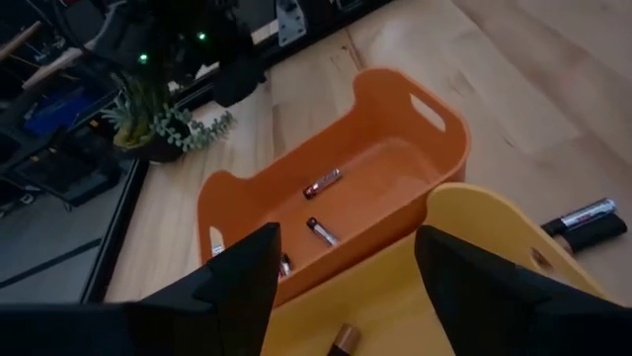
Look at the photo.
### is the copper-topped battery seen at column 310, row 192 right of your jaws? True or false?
false

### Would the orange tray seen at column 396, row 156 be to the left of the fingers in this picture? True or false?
false

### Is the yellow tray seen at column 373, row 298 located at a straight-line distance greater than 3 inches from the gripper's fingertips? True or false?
true

